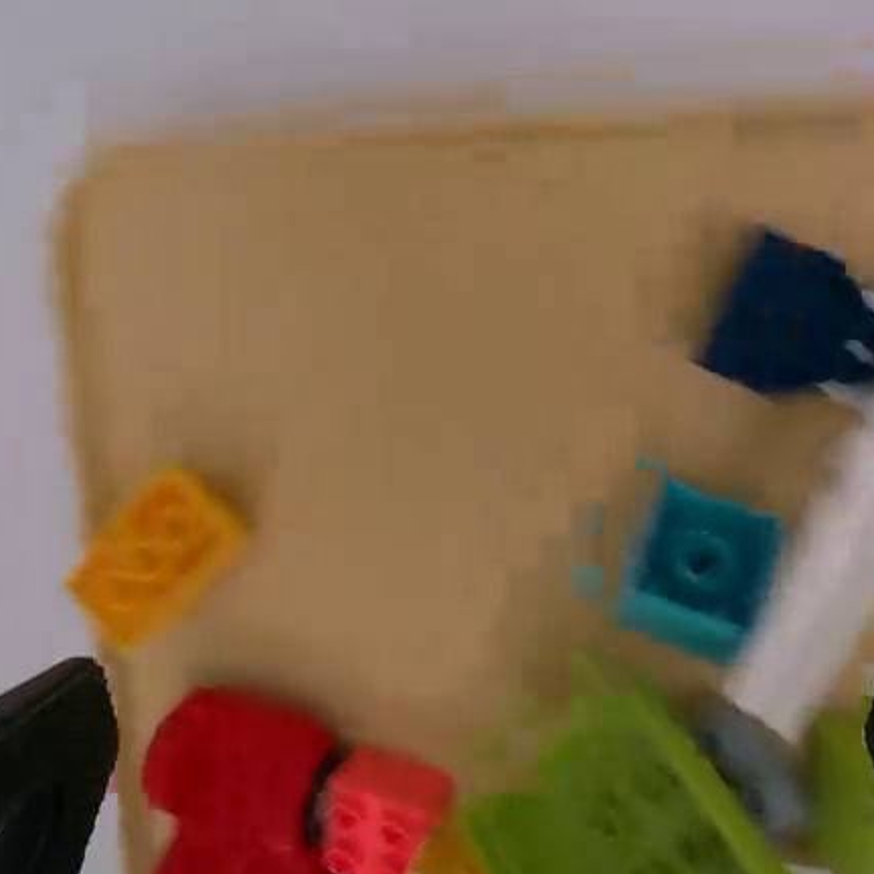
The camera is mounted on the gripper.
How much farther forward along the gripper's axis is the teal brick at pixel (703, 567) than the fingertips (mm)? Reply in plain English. The teal brick at pixel (703, 567): 82 millimeters.
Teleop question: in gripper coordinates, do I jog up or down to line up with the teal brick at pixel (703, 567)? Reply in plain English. To aim directly at the teal brick at pixel (703, 567), the end effector must shift, in its own frame, down.
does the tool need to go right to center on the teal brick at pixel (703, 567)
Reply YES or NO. YES
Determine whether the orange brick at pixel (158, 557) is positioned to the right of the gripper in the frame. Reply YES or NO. NO
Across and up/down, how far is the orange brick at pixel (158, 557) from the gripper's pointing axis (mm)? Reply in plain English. The gripper should go 105 millimeters left and 77 millimeters down.
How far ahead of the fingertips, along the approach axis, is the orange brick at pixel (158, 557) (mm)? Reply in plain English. That'd be 132 millimeters.
